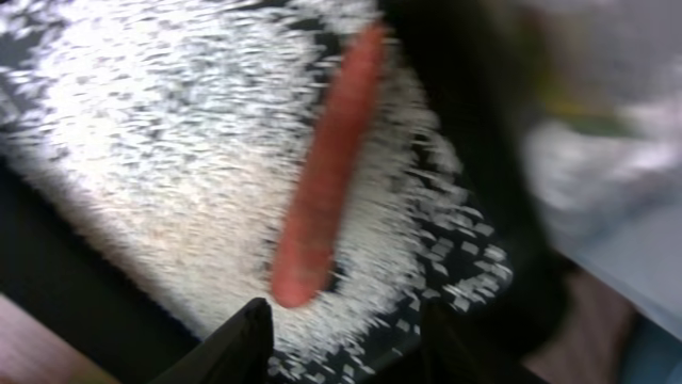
Measured from the fingertips, the orange carrot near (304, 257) is 57 mm away.
